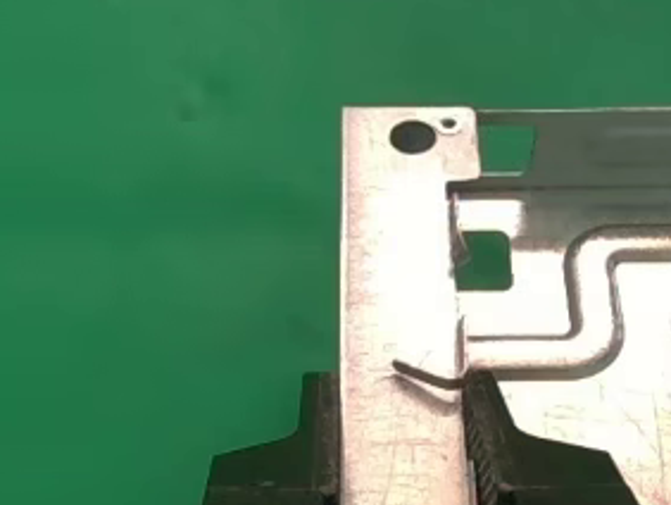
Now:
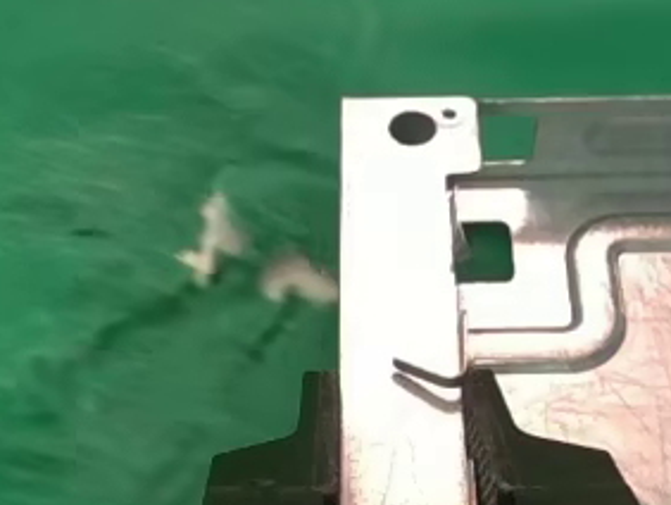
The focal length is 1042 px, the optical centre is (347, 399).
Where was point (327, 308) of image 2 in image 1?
hidden
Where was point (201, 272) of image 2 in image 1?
hidden
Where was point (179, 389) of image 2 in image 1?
out of view
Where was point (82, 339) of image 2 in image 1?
hidden
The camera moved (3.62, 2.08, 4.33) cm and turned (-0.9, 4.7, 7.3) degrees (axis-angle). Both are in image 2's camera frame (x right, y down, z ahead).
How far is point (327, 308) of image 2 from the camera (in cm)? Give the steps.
In image 1: hidden, so can't triangulate
Depth: about 19.7 cm
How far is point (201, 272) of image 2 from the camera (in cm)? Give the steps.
In image 1: hidden, so can't triangulate
Depth: about 19.4 cm
